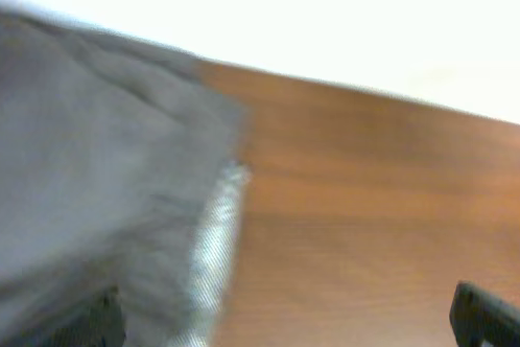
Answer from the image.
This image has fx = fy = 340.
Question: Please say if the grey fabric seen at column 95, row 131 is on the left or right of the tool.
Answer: Left

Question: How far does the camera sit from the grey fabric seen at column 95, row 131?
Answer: 24.9 centimeters

